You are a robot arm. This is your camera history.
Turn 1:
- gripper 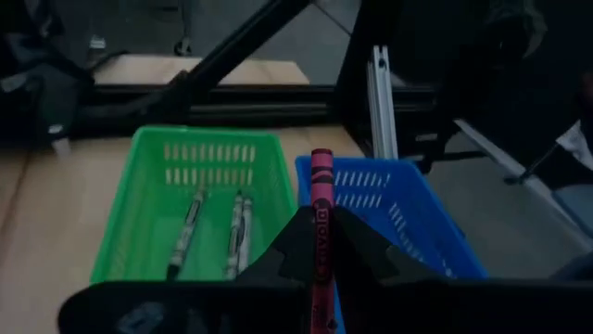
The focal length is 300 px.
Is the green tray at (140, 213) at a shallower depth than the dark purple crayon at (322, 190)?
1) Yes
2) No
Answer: 2) No
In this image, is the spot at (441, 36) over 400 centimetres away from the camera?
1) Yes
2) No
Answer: 2) No
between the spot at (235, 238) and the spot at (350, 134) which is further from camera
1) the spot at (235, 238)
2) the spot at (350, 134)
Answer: 2) the spot at (350, 134)
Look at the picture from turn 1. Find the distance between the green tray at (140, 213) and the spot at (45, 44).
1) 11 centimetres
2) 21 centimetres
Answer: 2) 21 centimetres
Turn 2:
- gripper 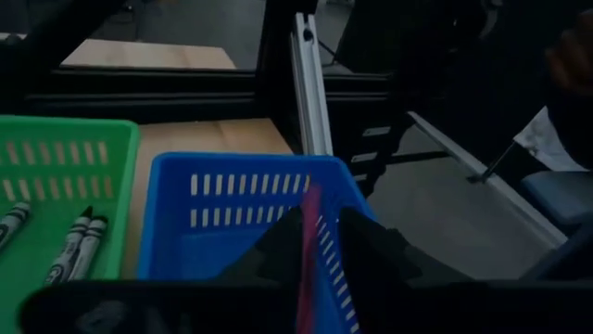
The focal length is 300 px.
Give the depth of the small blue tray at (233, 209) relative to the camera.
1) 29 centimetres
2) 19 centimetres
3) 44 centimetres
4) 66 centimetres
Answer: 2) 19 centimetres
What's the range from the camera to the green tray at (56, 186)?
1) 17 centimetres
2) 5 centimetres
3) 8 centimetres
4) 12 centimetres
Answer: 1) 17 centimetres
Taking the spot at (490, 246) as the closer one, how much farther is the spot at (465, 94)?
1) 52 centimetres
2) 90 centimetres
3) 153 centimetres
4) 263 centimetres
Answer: 1) 52 centimetres
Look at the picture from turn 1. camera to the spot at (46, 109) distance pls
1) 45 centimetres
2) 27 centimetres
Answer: 2) 27 centimetres
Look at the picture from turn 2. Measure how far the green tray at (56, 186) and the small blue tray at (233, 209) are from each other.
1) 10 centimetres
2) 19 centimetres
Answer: 1) 10 centimetres
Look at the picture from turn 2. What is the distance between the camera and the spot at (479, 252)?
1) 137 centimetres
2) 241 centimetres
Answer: 1) 137 centimetres
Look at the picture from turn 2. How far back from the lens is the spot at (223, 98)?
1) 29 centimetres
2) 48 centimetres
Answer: 1) 29 centimetres
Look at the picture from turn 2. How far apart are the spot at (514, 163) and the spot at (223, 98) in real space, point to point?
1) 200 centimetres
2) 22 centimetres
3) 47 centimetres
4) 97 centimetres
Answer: 1) 200 centimetres
